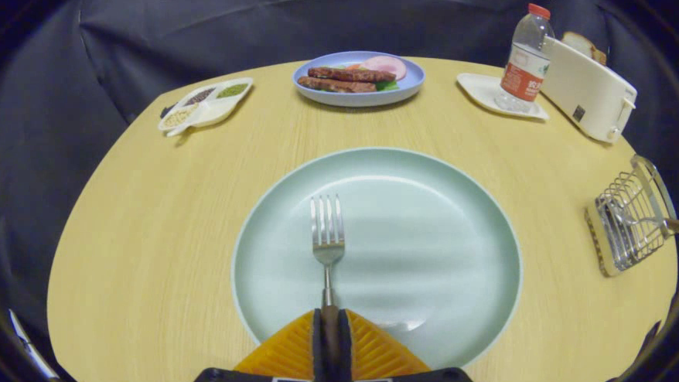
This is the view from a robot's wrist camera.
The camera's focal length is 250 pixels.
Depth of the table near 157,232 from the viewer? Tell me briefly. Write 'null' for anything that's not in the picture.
It's 21.0 centimetres away.
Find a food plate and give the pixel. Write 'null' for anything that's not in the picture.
359,81
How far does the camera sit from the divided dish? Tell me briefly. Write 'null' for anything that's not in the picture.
Maybe 35.9 centimetres.
